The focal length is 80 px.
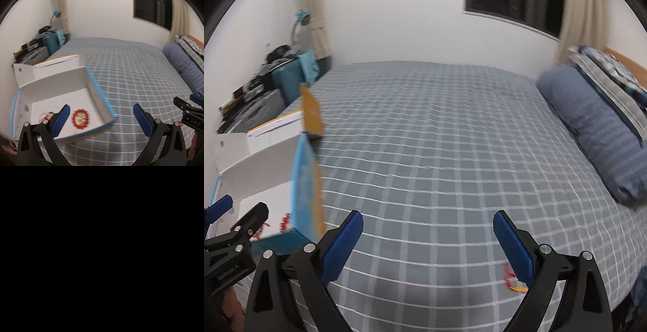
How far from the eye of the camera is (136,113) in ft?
0.319

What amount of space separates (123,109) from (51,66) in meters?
0.496

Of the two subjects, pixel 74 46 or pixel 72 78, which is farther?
pixel 74 46

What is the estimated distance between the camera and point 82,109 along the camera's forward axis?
281 mm

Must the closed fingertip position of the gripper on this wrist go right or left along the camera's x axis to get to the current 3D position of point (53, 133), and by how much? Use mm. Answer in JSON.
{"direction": "left", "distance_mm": 49}

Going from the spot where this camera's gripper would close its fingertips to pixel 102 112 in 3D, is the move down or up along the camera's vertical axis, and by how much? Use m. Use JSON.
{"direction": "down", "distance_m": 0.063}

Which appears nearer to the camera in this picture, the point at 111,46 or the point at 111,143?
the point at 111,143

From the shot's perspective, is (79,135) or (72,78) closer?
(79,135)

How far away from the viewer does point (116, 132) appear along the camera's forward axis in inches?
9.00

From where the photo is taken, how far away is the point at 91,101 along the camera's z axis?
12.65 inches

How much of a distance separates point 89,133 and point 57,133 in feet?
0.378

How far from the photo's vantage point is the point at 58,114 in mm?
79

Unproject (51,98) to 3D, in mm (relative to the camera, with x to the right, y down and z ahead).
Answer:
(-237, 68, 318)

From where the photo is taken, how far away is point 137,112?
9.5 centimetres

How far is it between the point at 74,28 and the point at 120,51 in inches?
32.57

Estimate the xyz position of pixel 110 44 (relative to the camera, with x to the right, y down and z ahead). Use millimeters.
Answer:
(115, -493, 889)

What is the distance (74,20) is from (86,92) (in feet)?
3.872

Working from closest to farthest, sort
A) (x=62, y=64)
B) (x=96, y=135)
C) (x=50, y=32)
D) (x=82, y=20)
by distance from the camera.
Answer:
(x=96, y=135) < (x=62, y=64) < (x=50, y=32) < (x=82, y=20)

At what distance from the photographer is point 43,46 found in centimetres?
68.0

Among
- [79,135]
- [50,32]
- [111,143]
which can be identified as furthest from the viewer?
[50,32]

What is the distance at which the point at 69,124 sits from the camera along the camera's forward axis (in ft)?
0.798

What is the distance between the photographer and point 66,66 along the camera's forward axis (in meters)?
0.475

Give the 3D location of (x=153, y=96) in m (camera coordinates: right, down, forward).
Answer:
(0.267, 0.066, 0.339)

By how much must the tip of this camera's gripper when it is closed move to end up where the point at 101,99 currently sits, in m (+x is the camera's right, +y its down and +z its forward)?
(0.001, 0.009, 0.081)

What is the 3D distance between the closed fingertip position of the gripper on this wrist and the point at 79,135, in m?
0.089

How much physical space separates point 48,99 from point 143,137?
1.435ft

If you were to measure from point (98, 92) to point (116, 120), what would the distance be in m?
0.136
